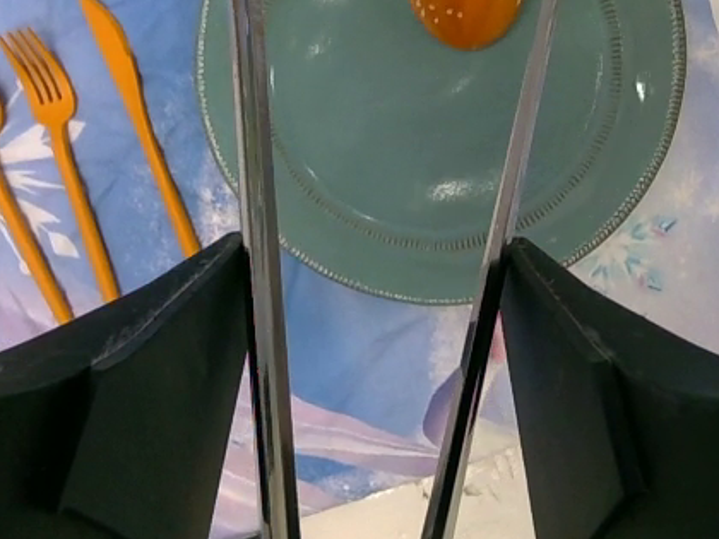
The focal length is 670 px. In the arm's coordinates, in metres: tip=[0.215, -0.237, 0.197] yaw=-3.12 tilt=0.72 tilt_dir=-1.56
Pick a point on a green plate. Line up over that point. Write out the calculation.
Green plate: pixel (394, 118)
Spot straight below the gripper: (389, 147)
Error right in the image ≈ 0.002 m
Error up in the image ≈ 0.014 m
Image right, in the arm's axes = (cos(yaw), sin(yaw)) = (cos(-3.12), sin(-3.12)) = (-1.000, -0.022)
Image up, in the arm's axes = (-sin(yaw), cos(yaw)) = (0.022, -1.000)
Move = error right × image right + error up × image up = 0.002 × (-1.000, -0.022) + 0.014 × (0.022, -1.000) = (-0.002, -0.014) m
Target = tip + move = (0.215, -0.237) + (-0.002, -0.014) = (0.213, -0.251) m
Length of the move = √((-0.002)² + (-0.014)²) = 0.014 m
Lined up before moving (within 0.02 m)? 0.014 < 0.02, so yes
